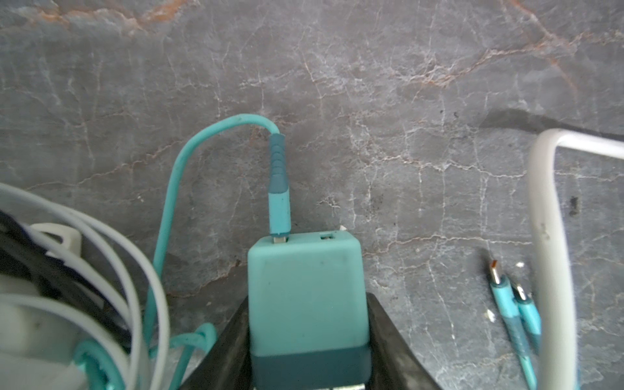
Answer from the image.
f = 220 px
**Less than 2 inches between the lens and point (329, 135)? Reply YES or NO.**
NO.

**Please determine how far apart the grey floor at (405, 135) and the teal plug at (304, 269) are. Roughly is fine.**
3 inches.

**Let me know the depth of the grey floor at (405, 135). Roughly is fine.**
4 inches.

**Let me know the depth of the teal plug at (304, 269). Roughly is fine.**
3 inches.

**Any idea how far point (358, 74) is from point (91, 94)? Roughly is fine.**
5 inches.

**how far point (414, 148) from point (247, 350)
Roughly is fine.**
4 inches.

**From point (160, 248), how far is point (329, 135)? Roughly is fine.**
3 inches.

